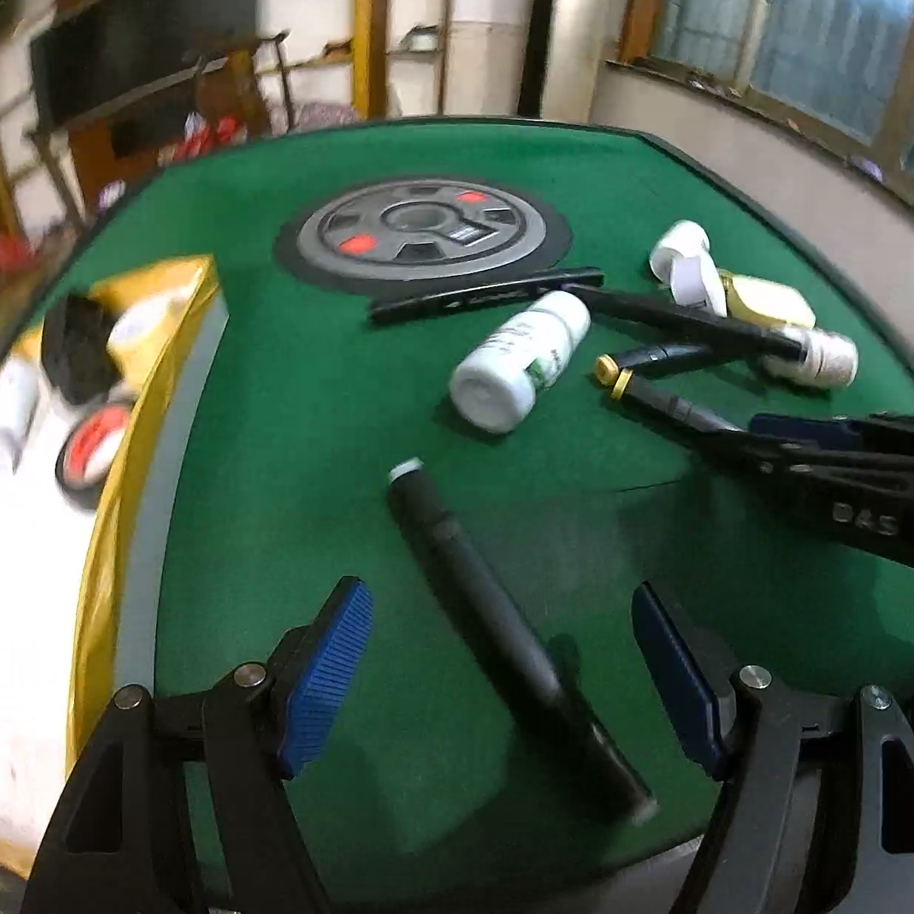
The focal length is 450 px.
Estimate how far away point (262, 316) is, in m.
0.233
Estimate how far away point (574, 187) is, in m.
0.393
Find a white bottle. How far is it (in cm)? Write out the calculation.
Location: (494, 388)
Edge pixels: (495, 331), (549, 385)
Size in pixels = √((549 − 495)² + (385 − 331)²) = 76 px
Actual size ≈ 3.1 cm
Distance from the camera = focal length × actual size ÷ size in pixels = 450 × 3.1 ÷ 76 = 18.4 cm
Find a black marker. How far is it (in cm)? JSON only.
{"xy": [543, 698], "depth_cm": 12.4}
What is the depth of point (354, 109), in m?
1.536
